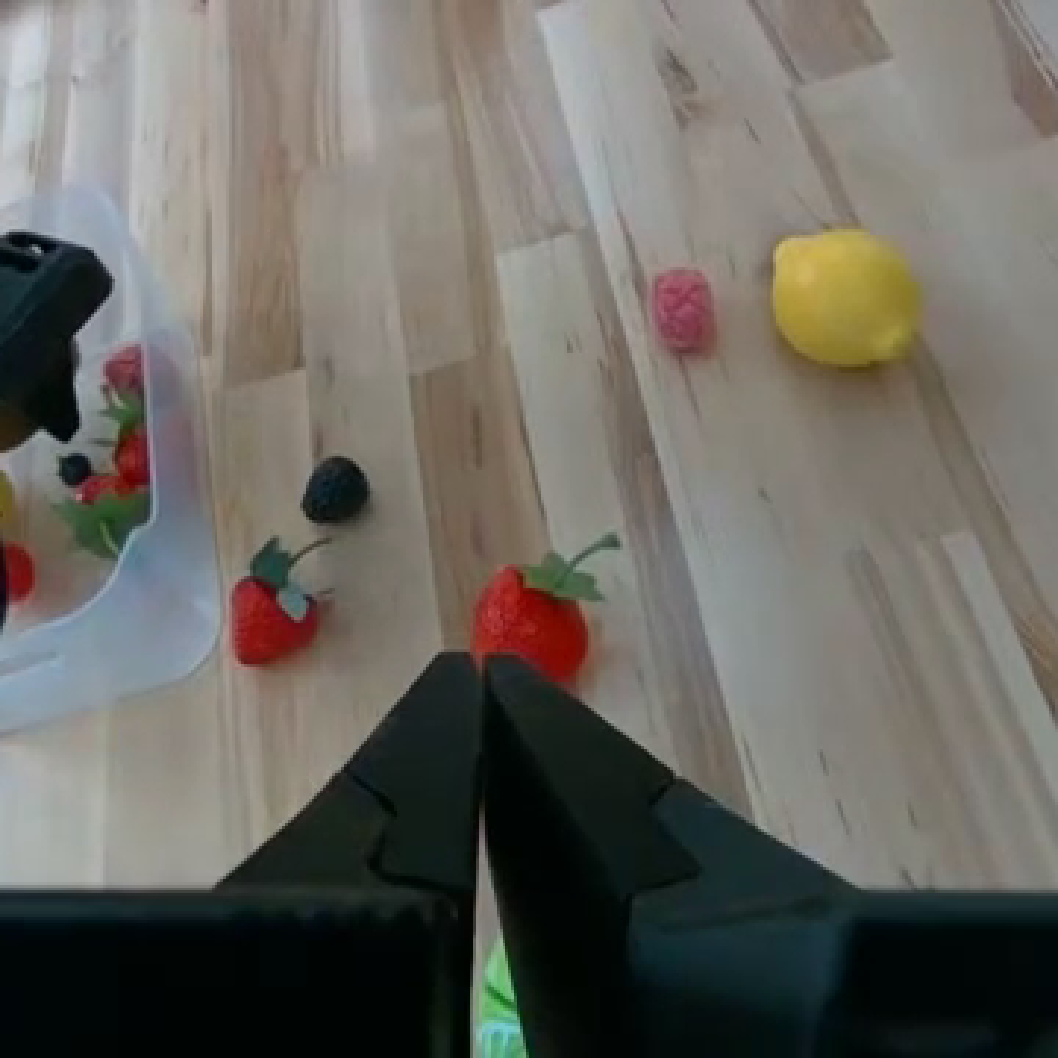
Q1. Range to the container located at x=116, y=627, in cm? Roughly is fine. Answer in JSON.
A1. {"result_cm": 32}

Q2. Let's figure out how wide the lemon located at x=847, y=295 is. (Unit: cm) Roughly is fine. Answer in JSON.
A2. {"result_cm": 5}

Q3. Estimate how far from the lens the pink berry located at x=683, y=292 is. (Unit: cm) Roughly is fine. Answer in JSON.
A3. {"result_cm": 34}

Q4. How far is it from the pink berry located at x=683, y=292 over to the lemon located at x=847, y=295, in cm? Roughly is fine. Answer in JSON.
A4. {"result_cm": 6}

